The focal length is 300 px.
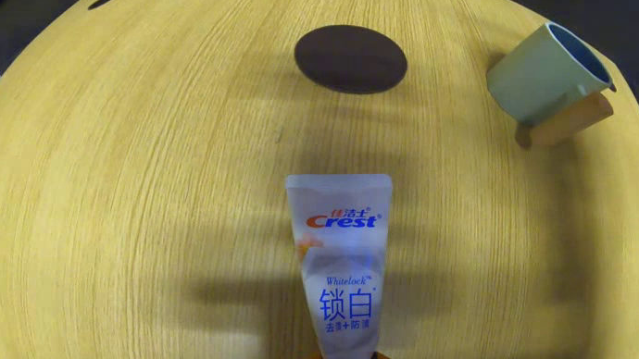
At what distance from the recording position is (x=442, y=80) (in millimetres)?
215

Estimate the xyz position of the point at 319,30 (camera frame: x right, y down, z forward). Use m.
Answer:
(-0.003, -0.144, 0.220)

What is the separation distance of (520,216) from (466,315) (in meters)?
0.091

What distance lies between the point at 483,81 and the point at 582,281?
21.8cm

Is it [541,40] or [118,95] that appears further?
[118,95]

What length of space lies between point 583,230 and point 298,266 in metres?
0.247

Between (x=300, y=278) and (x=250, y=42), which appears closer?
(x=300, y=278)

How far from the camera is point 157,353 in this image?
0.125 metres

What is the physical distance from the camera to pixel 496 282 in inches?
6.22

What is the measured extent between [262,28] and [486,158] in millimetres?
214

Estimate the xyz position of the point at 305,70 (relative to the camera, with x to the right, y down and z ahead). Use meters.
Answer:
(-0.011, -0.089, 0.200)

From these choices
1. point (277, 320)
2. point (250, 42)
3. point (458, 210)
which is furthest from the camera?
point (250, 42)

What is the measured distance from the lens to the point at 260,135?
0.589 feet

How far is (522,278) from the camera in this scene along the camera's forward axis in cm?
16.0

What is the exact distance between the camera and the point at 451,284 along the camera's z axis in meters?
0.156

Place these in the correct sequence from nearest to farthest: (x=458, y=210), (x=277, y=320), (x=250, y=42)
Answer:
(x=277, y=320) → (x=458, y=210) → (x=250, y=42)

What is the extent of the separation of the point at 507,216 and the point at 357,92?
5.65 inches

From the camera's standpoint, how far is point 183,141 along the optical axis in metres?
0.174

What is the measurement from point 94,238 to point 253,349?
127 mm

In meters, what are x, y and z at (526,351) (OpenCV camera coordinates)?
(0.150, 0.134, 0.140)

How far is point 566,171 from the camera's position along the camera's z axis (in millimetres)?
201

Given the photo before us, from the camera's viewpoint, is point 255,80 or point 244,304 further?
point 255,80

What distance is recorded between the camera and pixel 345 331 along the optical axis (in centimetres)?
10.3
